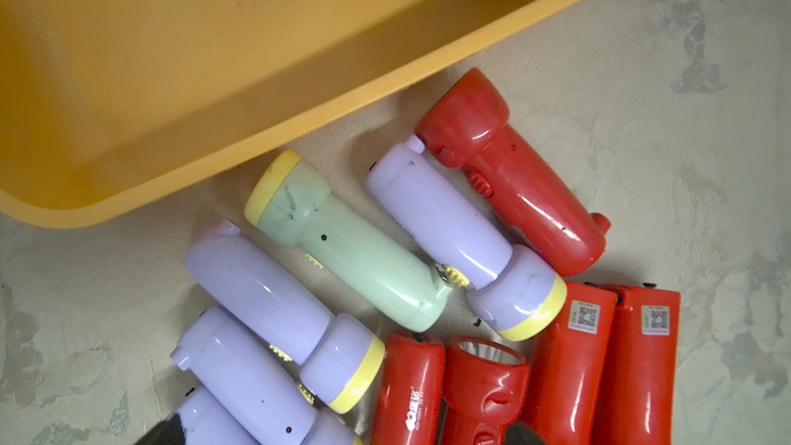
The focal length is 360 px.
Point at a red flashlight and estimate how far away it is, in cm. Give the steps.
Pixel: (465, 132)
Edge pixels: (443, 97), (591, 265)
Apparent span = √((591 - 443)² + (265 - 97)²) = 224 px
Physical span ≈ 11.9 cm
Distance = focal length · physical span / apparent span = 360 · 11.9 / 224 = 19.1 cm
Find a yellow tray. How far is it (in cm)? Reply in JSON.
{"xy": [116, 63], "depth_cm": 21.8}
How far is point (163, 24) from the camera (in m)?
0.22
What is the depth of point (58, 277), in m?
0.23
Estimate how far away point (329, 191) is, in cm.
19.4
